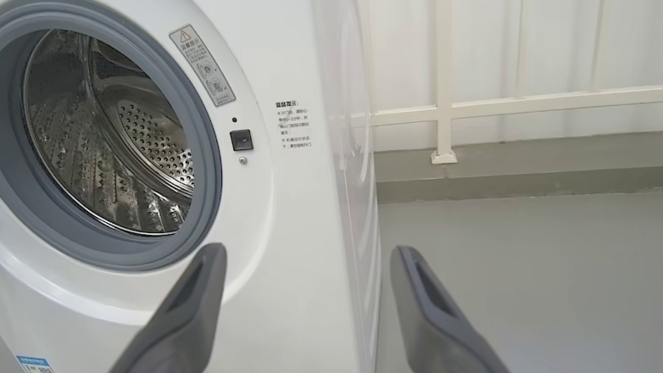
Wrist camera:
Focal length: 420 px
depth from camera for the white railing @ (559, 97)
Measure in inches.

42.4in.

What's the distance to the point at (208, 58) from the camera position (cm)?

I'd estimate 37.3cm.

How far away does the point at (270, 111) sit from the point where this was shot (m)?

About 0.371m.

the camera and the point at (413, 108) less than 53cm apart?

No.

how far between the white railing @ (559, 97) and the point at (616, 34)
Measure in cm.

Around 19.5cm, point to point.

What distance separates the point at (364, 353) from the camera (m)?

It's roughly 0.526m from the lens.

